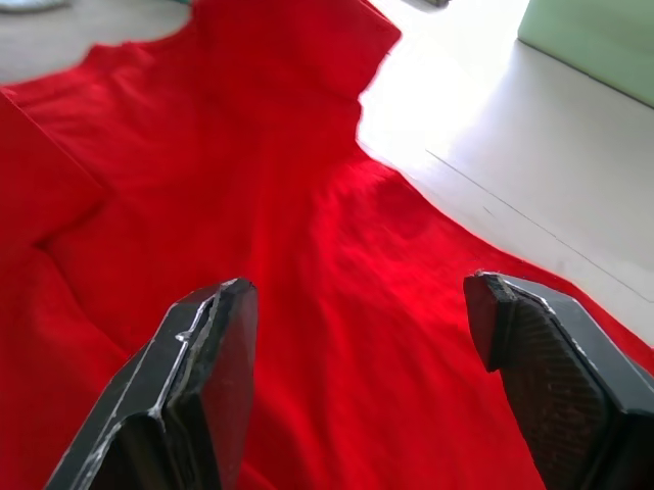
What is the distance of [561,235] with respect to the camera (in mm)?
232

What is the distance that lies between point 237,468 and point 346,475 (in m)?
0.078

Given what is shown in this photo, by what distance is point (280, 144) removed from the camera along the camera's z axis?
0.234m

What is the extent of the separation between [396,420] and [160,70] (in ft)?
0.812

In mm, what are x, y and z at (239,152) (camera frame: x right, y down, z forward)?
(-50, -51, 227)

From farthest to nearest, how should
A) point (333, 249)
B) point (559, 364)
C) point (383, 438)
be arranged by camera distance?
point (333, 249) → point (383, 438) → point (559, 364)

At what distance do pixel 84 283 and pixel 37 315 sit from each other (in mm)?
20

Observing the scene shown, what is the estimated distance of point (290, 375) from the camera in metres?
0.152

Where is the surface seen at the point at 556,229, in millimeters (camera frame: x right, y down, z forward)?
(136, -8, 234)

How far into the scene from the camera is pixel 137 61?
260 millimetres

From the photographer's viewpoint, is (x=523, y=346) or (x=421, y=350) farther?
(x=421, y=350)

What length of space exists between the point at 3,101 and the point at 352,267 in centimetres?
19.8

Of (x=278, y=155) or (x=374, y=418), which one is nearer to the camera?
(x=374, y=418)

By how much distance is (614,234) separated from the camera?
0.240 m

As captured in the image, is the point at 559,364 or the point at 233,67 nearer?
the point at 559,364

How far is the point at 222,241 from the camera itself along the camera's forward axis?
0.610 ft

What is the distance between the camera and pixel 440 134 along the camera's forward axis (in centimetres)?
27.1

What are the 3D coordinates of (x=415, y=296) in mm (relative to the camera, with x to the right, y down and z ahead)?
(41, 25, 186)

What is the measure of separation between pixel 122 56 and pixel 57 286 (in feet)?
0.582

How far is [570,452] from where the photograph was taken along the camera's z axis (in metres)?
0.062

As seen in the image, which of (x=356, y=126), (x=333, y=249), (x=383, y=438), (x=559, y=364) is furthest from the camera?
(x=356, y=126)

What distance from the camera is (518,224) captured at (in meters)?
0.231

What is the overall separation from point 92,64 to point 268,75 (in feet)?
0.377
